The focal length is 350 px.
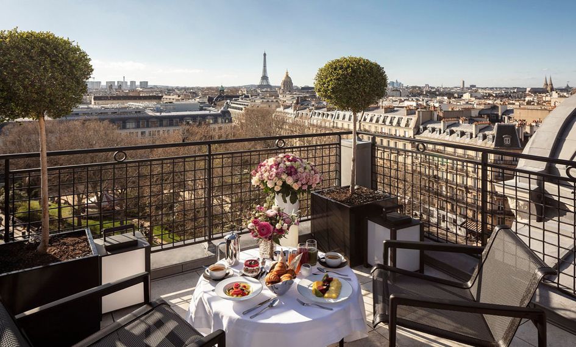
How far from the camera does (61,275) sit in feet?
7.24

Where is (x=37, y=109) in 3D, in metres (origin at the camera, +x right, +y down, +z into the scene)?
(-1.68, -0.43, 2.35)

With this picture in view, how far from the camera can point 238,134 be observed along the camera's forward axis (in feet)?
102

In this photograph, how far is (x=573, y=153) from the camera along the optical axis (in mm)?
4242

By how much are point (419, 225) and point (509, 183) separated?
1.42 m

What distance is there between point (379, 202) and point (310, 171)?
965 millimetres

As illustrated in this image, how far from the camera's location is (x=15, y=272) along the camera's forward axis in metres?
2.08

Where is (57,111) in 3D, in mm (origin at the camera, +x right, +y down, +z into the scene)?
(-1605, -433, 2443)

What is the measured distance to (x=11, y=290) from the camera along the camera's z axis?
2062 mm

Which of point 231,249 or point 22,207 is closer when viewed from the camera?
point 231,249

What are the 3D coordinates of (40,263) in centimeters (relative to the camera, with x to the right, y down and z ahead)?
(-161, 59, 228)

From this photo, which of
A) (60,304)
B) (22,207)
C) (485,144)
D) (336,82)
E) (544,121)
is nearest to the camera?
(60,304)

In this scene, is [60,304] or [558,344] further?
[558,344]

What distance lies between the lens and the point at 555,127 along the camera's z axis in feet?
15.2

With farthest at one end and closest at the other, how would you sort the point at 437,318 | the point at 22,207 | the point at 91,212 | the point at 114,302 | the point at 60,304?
1. the point at 91,212
2. the point at 22,207
3. the point at 114,302
4. the point at 437,318
5. the point at 60,304

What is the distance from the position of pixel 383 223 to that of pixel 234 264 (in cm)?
164

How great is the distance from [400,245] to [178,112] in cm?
5236

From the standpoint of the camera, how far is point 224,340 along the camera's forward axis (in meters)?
1.45

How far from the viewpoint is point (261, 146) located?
22031mm

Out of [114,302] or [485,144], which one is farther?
[485,144]

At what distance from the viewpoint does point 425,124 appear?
41406 millimetres

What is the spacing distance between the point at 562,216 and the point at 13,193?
17.9 feet

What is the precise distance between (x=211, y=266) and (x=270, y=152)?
13.3ft
